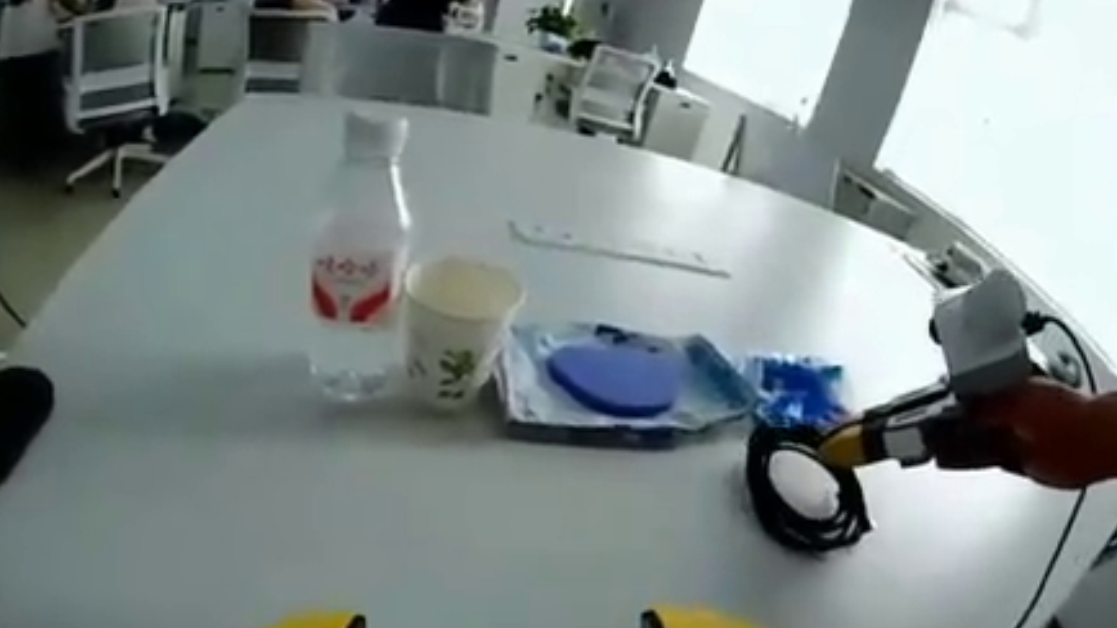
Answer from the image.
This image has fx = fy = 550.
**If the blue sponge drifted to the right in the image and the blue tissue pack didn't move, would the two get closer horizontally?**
yes

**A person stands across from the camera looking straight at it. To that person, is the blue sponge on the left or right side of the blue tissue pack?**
right

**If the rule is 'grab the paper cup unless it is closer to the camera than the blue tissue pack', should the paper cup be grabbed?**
no

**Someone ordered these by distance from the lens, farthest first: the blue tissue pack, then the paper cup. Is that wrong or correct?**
correct

